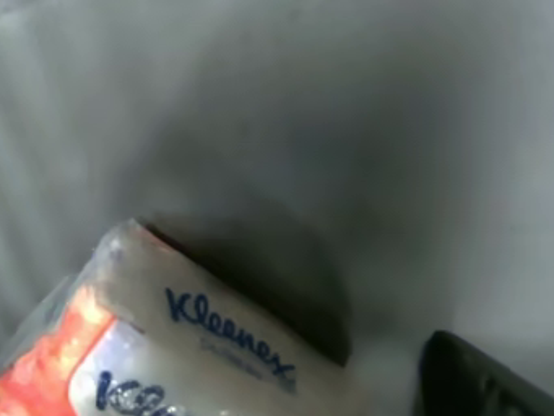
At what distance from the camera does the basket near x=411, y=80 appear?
8.3 cm

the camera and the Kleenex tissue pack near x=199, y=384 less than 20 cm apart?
yep

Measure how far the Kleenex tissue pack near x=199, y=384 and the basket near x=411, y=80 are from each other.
5.4 cm

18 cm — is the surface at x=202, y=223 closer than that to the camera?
yep

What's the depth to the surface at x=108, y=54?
8.3 cm

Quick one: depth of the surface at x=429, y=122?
8.5 cm

